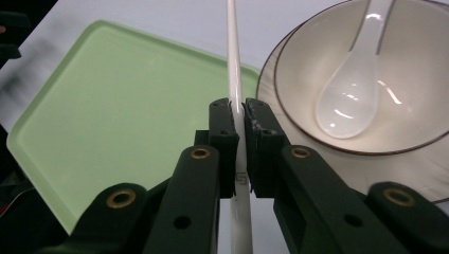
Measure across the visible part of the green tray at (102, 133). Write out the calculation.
Real size ≈ 26.8 cm
Edge pixels: (49, 207), (173, 42)
Apparent size = √((173 - 49)² + (207 - 42)²) = 206 px
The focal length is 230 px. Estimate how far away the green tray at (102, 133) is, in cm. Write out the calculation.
Depth = focal length · real size / apparent size = 230 · 26.8 / 206 = 29.9 cm
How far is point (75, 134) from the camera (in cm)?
33.9
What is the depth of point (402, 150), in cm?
12.5
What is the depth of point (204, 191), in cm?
6.0
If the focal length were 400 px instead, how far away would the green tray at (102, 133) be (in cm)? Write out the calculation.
Depth = focal length · real size / apparent size = 400 · 26.8 / 206 = 52.0 cm
